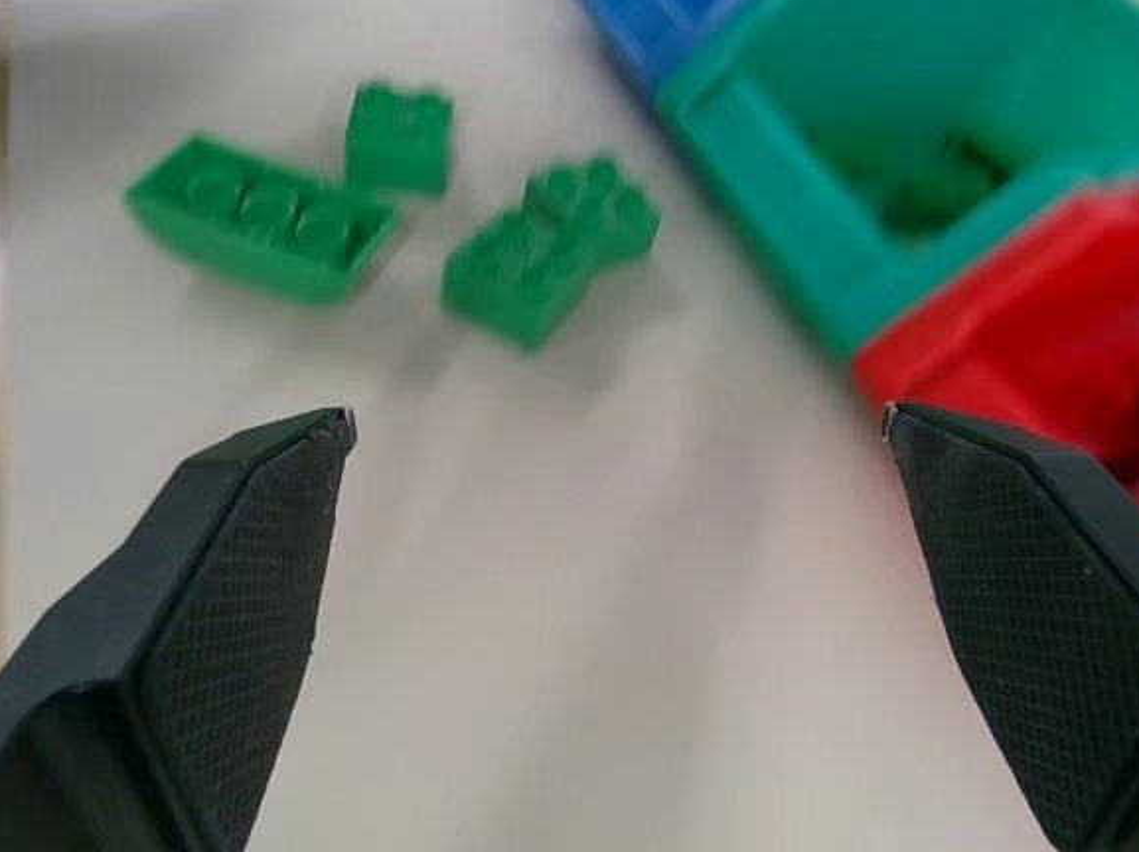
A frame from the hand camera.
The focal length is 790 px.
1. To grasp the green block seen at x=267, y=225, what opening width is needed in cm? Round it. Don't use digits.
three centimetres
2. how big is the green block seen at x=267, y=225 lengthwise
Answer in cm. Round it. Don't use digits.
six centimetres
